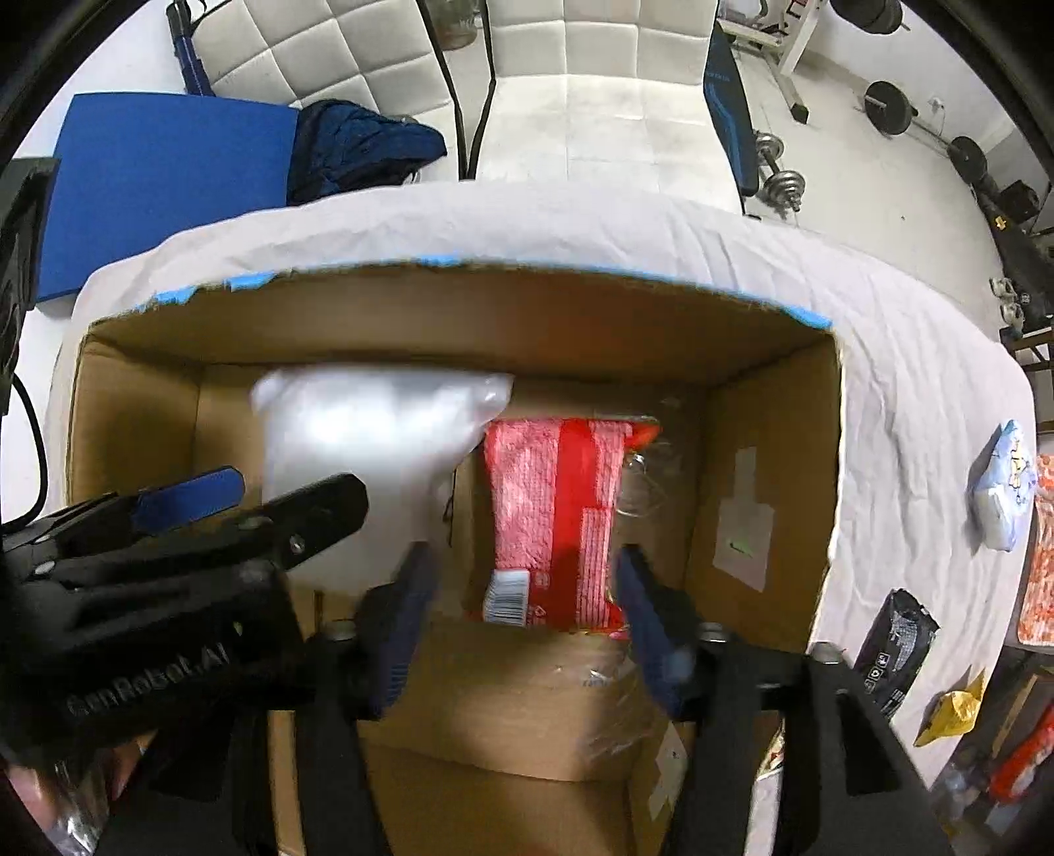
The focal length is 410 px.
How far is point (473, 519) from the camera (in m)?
0.198
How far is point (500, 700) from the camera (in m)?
0.198
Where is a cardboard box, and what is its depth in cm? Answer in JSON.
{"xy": [518, 741], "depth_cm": 19.5}
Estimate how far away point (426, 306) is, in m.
0.117
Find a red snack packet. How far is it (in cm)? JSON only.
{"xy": [554, 471], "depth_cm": 16.4}
